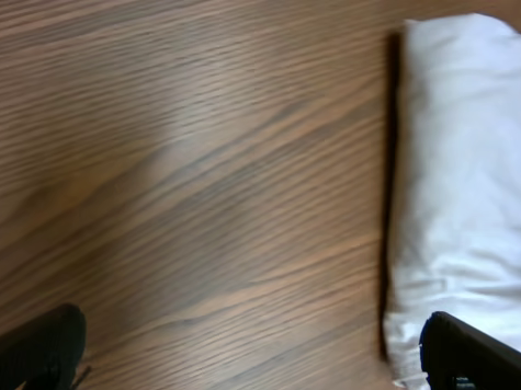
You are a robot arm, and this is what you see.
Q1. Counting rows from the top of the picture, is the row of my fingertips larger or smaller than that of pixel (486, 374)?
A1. The row number is smaller for the fingertips.

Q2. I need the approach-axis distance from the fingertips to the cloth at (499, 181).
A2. The cloth at (499, 181): 198 mm.

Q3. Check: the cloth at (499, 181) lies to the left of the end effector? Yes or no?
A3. no

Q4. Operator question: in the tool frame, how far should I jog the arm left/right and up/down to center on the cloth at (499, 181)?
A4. You'd move 201 mm right and 43 mm down.

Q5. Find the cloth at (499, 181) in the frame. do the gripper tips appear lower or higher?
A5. The gripper tips are lower in the frame.

